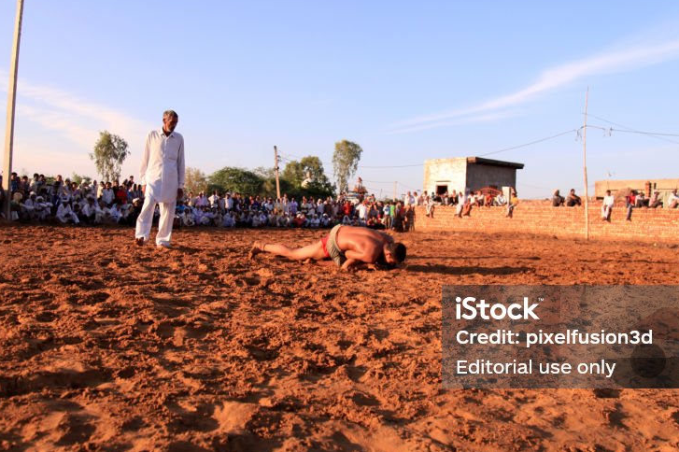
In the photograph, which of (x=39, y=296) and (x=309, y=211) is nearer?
(x=39, y=296)

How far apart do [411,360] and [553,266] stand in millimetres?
4273

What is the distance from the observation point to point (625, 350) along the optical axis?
3.71 meters

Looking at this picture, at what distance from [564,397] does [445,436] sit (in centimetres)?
90

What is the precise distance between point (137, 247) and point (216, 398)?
4.79 metres

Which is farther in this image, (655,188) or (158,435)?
(655,188)

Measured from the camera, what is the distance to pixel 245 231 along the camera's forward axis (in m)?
14.7

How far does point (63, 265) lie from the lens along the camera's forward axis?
202 inches

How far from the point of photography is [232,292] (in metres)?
4.64

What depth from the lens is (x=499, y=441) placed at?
7.60 ft

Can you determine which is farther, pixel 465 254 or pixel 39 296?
pixel 465 254

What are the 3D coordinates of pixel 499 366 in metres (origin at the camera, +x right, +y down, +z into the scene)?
(0.97, 0.85, 3.34)

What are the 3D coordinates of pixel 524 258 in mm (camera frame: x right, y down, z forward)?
(2693, 471, 8008)

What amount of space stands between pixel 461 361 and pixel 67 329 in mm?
2419

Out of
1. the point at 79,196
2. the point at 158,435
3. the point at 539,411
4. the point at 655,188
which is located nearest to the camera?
the point at 158,435

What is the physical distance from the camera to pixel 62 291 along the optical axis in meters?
4.17

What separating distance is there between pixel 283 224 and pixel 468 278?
15.9 meters

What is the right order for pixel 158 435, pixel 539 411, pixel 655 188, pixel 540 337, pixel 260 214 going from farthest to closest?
1. pixel 655 188
2. pixel 260 214
3. pixel 540 337
4. pixel 539 411
5. pixel 158 435

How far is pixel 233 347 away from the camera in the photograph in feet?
11.0

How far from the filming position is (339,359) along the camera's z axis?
10.7 ft

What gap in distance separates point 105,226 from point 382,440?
1264 cm

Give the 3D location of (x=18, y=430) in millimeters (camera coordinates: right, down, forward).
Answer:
(-1237, 787, 2147)

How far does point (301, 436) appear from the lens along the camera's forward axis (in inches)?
88.5
